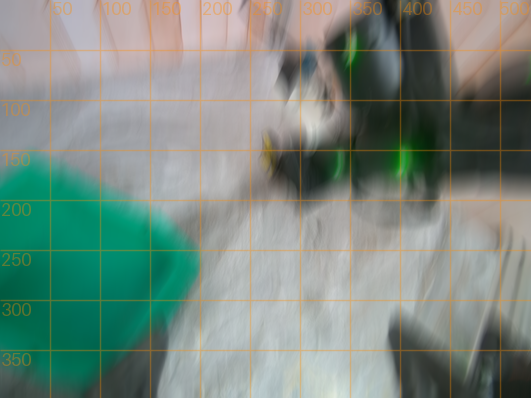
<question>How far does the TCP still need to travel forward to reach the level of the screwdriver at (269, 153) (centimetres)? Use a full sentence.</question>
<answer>Only counting the approach direction, the screwdriver at (269, 153) is forward of the fingertip plane by 26.0 cm.</answer>
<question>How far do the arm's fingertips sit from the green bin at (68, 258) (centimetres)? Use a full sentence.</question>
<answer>The Euclidean distance from the gripper fingertips to the green bin at (68, 258) is 27.8 cm.</answer>
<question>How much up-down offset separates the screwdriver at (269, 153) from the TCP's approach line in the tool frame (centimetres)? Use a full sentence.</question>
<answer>Aligning the fingers with the screwdriver at (269, 153), as seen in the wrist camera, takes a vertical move of 0.3 cm up.</answer>
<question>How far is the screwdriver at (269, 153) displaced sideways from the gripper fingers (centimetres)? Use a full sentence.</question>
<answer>The side offset from the fingertips to the screwdriver at (269, 153) works out to 0.8 cm left.</answer>
